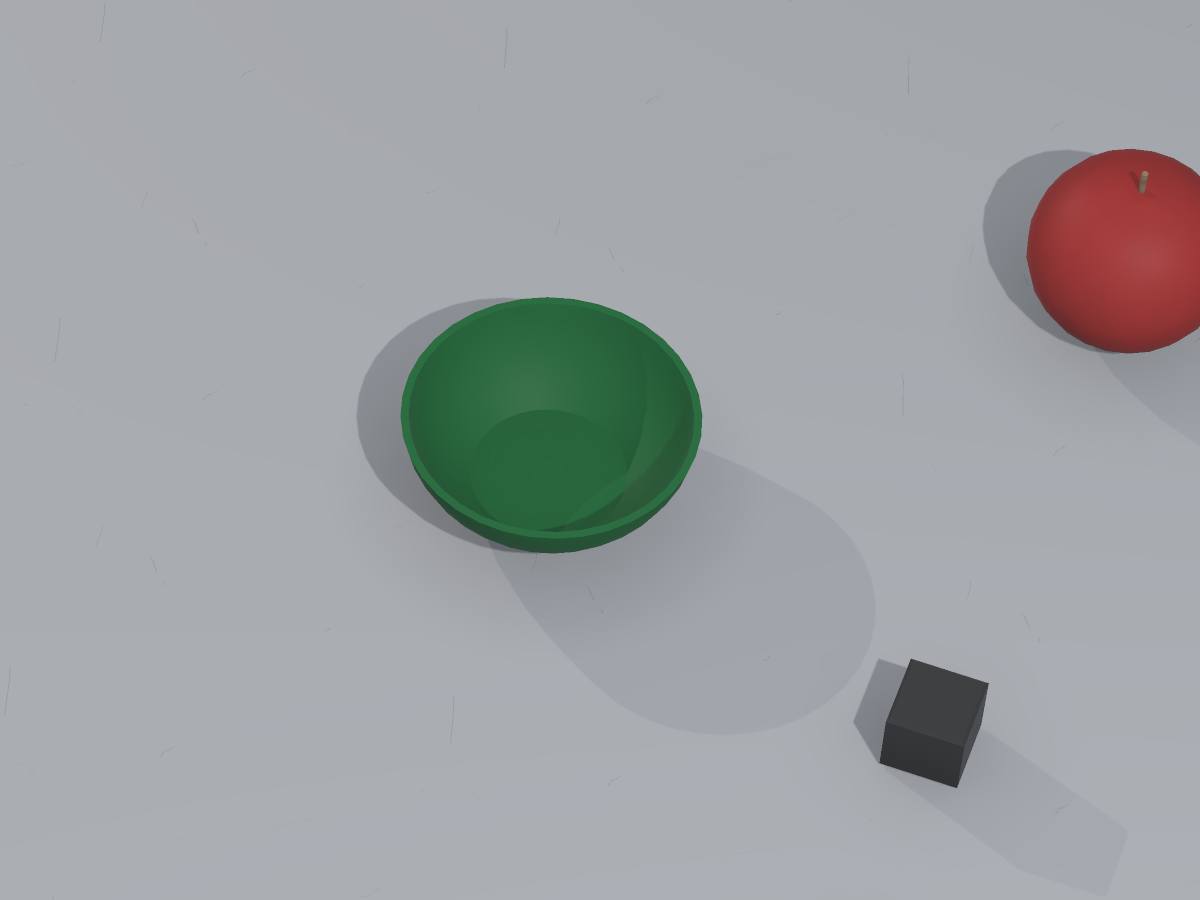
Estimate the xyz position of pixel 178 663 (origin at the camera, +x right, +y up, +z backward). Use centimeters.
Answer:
(-15.4, -7.8, -186.9)

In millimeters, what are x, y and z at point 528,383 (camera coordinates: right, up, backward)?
(-27, 25, -1939)

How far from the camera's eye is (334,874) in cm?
181.8

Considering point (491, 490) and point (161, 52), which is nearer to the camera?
point (491, 490)

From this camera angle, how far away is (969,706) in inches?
72.31

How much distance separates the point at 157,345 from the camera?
195.6cm

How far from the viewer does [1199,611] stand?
1902 mm

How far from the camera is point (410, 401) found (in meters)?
1.896

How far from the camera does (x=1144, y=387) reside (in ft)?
6.442

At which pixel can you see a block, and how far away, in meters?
(933, 723), 1.832 meters

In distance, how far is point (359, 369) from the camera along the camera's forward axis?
76.89 inches

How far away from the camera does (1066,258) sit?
6.329ft

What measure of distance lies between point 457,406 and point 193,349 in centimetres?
10.8

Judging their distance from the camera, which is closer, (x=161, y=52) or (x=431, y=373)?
(x=431, y=373)

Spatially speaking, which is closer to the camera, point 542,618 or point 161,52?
point 542,618

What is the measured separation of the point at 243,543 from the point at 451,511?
8.4cm

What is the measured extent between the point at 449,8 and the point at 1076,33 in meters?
0.253

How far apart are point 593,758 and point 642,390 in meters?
0.155
